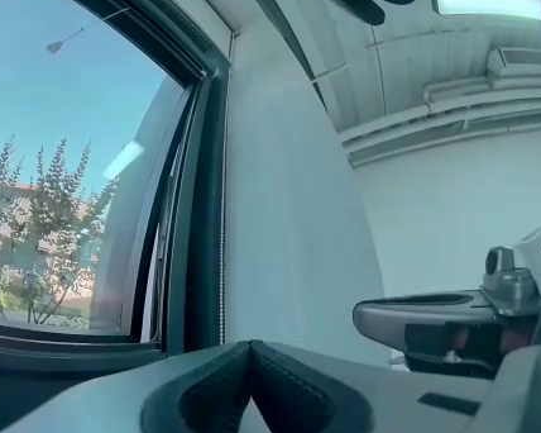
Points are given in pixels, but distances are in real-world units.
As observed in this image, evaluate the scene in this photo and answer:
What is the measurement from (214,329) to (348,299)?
0.189 meters

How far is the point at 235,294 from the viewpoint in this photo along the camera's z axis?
27.8cm

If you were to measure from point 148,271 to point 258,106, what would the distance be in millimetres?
439

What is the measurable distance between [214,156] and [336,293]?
34.2cm

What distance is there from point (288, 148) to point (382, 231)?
151.5cm

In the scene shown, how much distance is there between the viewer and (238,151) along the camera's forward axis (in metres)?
0.412

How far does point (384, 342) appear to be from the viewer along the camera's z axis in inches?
4.22

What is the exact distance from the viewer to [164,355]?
0.186 metres

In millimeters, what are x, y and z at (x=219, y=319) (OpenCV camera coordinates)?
(-75, 155, 252)

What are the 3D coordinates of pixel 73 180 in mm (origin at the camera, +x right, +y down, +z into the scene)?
(-306, -73, 214)

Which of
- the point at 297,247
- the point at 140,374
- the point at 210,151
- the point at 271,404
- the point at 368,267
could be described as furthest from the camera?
the point at 210,151

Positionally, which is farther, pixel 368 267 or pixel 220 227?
pixel 220 227

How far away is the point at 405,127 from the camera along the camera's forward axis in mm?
1503

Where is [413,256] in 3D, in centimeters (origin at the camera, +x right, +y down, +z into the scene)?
(115.7, 27.4, 135.0)

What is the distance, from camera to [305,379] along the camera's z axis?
5.8cm

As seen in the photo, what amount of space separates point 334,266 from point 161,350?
25.7cm

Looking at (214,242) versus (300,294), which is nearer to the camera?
(300,294)

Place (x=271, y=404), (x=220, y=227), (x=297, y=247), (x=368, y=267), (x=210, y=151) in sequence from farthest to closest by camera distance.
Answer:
(x=210, y=151), (x=220, y=227), (x=297, y=247), (x=368, y=267), (x=271, y=404)

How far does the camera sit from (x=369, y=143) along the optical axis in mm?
1600

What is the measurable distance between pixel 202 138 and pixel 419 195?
6.104 ft

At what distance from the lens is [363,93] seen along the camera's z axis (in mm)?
1554

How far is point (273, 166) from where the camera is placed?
341 mm

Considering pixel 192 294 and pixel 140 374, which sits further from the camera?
pixel 192 294
